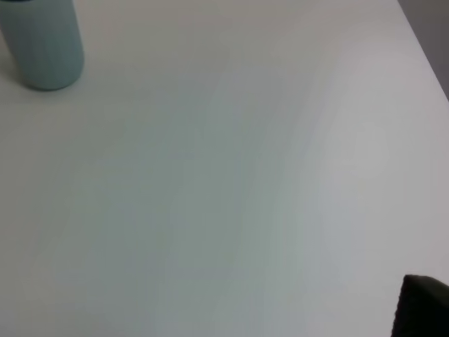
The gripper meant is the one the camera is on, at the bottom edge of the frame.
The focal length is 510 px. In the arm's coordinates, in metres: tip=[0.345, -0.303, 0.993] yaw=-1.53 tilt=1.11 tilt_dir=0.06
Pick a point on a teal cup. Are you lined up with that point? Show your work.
Teal cup: at (38, 25)
Spot straight below the gripper: below the picture
Error right in the picture ≈ -0.110 m
Error up in the picture ≈ 0.325 m
Picture right, in the arm's axes = (cos(yaw), sin(yaw)) = (cos(-1.53), sin(-1.53)) = (0.041, -0.999)
Picture up, in the arm's axes = (-sin(yaw), cos(yaw)) = (0.999, 0.041)
Move = error right × picture right + error up × picture up = -0.110 × (0.041, -0.999) + 0.325 × (0.999, 0.041) = (0.320, 0.123) m
Target = tip + move = (0.345, -0.303) + (0.320, 0.123) = (0.665, -0.180) m
Distance to move = √(0.320² + 0.123²) = 0.343 m
Lined up (within 0.02 m)? 0.343 ≥ 0.02, so no
